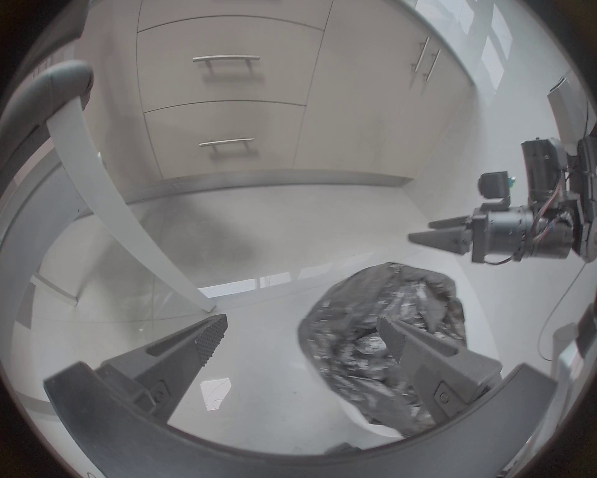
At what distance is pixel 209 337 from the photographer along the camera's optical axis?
72mm

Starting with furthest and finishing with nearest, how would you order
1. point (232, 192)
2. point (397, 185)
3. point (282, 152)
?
point (397, 185), point (232, 192), point (282, 152)

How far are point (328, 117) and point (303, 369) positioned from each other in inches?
27.96

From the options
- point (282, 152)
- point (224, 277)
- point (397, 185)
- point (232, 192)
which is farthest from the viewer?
point (397, 185)

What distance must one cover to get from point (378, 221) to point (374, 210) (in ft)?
0.23

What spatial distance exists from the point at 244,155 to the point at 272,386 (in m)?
0.64

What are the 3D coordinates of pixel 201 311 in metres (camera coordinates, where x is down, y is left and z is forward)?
(0.176, 0.238, 0.342)

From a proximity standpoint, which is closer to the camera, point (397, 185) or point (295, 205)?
point (295, 205)

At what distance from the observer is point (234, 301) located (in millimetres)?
376

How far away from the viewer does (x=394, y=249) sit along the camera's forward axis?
0.59 metres

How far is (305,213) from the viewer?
23.97 inches

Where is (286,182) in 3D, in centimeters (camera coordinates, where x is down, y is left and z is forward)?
(-25.3, 5.1, 69.2)

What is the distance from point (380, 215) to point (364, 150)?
302mm

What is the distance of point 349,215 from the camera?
2.150ft

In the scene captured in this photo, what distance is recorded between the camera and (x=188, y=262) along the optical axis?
40.4cm

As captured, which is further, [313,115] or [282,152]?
[282,152]

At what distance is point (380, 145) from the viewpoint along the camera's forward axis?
0.58 m

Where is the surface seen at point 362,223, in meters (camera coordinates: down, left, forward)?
(-0.067, -0.266, 0.641)

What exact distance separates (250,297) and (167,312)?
0.728ft

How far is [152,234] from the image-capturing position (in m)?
0.42

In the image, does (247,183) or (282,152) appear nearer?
(282,152)

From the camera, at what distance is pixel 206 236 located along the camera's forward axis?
18.30 inches

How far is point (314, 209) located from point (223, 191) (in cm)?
37.3
